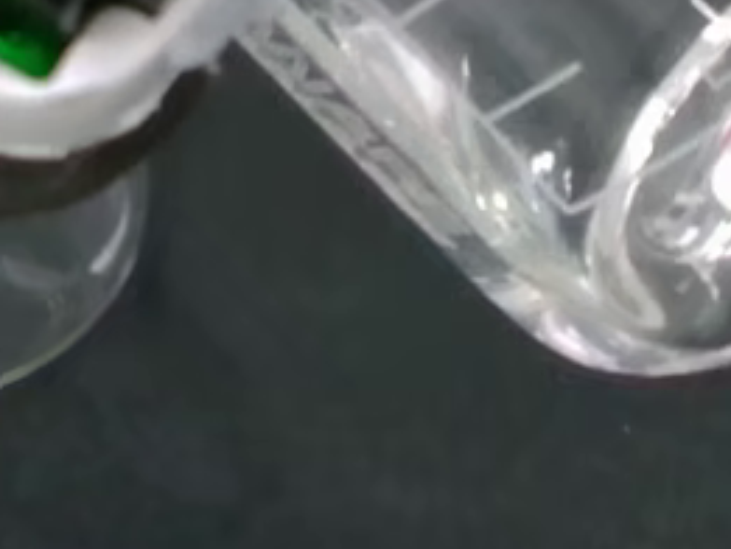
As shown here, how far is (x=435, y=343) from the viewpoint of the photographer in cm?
24.7

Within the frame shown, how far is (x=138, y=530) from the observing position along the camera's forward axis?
235 millimetres

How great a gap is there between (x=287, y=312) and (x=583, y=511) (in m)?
0.05

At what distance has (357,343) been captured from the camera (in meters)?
0.25

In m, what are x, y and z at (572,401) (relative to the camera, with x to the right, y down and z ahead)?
(0.030, 0.018, 0.243)

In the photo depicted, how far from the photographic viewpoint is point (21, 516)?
0.775 ft

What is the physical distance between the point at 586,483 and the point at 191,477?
55 mm

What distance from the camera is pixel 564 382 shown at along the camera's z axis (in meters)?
0.24

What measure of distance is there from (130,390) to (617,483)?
0.231 ft

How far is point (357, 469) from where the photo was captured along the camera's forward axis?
0.783ft

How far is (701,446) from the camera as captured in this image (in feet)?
0.79

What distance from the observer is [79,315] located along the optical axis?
249 mm

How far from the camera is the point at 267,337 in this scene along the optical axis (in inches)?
9.77

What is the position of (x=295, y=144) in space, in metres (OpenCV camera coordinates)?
(-0.011, -0.020, 0.263)

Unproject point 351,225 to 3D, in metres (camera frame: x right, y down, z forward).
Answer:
(-0.002, -0.007, 0.256)

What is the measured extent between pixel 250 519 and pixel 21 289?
0.162 feet

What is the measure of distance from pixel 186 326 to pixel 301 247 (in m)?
0.02

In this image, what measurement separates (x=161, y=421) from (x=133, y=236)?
3.0cm
